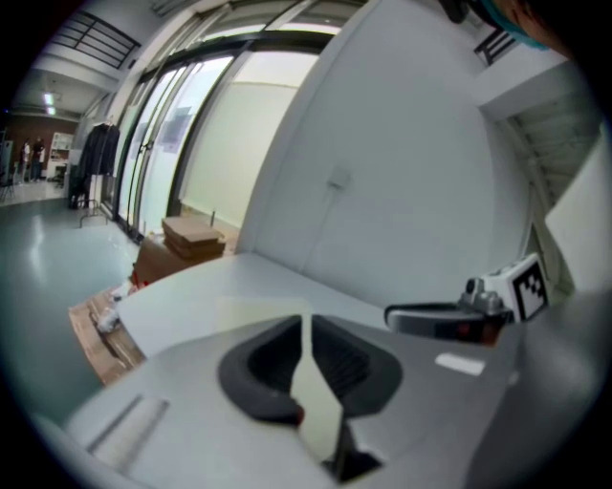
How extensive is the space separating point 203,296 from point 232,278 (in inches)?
5.42

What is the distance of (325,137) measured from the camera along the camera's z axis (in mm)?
601

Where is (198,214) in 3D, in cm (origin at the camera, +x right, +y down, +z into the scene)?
(-97.8, -27.0, 111.6)

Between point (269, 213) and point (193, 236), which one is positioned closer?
point (193, 236)

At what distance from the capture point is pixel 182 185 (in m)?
1.042

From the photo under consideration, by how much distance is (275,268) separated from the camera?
654mm

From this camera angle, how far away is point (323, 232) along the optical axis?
2.241 ft

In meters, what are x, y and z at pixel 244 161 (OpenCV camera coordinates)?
(-0.482, -0.639, 0.979)

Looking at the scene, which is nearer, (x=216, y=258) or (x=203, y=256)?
(x=203, y=256)

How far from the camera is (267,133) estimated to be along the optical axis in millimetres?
913

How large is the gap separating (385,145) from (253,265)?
845 mm

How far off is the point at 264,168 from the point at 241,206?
1.753 feet

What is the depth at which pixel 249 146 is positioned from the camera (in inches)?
37.40

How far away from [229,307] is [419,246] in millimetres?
836

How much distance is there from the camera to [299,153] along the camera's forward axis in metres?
0.627

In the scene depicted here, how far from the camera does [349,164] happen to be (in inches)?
24.19

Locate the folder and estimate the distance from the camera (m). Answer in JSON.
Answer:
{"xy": [257, 310], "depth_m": 0.295}
